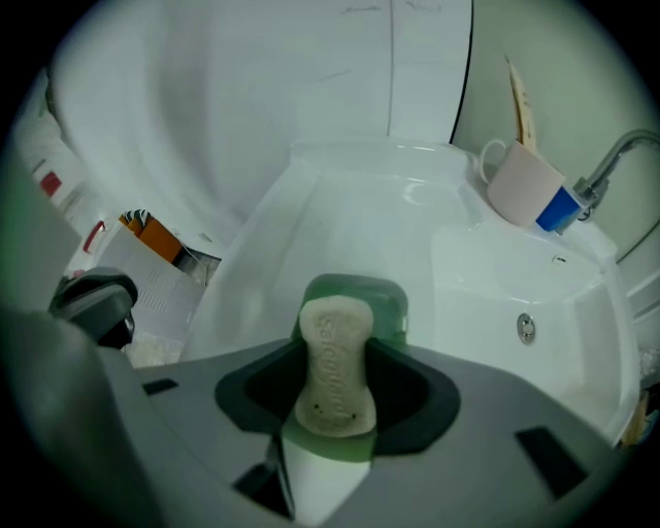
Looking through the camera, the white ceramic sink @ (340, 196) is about 188 millimeters away.
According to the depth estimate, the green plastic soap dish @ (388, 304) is 104 millimeters from the camera.
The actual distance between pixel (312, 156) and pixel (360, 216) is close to 147 millimeters.
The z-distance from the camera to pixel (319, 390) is 87 millimeters.
